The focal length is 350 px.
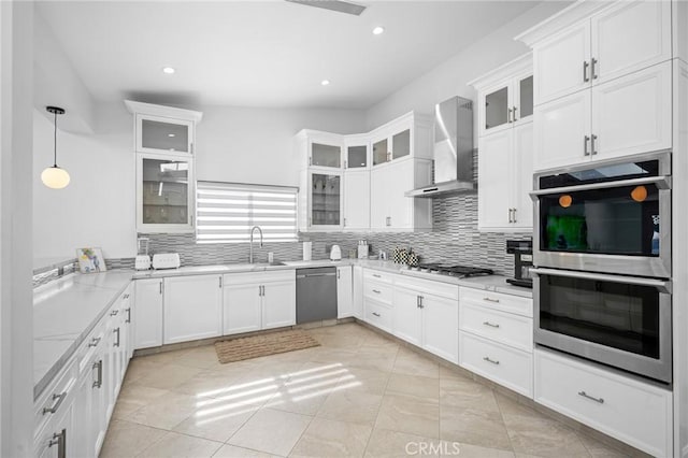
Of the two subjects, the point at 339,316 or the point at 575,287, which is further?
the point at 339,316

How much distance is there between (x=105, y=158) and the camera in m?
3.99

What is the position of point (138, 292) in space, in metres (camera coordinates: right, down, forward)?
(-2.15, 0.67, 3.61)

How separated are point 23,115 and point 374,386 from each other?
113 inches

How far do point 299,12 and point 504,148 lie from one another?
2.06 m

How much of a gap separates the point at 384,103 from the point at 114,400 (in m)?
4.58

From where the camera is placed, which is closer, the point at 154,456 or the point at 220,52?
the point at 154,456

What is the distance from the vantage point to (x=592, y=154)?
85.0 inches

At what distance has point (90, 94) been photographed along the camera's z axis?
3875 millimetres

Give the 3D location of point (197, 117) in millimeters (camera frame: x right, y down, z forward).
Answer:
(-1756, -1332, 4133)

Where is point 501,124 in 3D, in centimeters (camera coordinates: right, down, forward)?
(139, -92, 304)

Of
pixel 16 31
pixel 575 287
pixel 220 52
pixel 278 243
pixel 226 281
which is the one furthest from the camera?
pixel 278 243

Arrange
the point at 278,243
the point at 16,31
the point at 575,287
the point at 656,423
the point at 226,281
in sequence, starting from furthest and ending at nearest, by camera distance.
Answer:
the point at 278,243 → the point at 226,281 → the point at 575,287 → the point at 656,423 → the point at 16,31

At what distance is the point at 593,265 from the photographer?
2139 mm

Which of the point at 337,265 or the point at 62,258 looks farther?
the point at 337,265

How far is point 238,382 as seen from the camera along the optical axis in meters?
3.03

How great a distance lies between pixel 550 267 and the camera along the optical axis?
239 centimetres

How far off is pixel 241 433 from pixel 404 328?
2032mm

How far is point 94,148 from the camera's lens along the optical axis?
12.9ft

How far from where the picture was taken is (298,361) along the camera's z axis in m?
3.47

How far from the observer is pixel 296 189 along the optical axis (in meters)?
5.00

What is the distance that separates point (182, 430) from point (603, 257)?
292cm

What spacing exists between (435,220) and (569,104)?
2032 mm
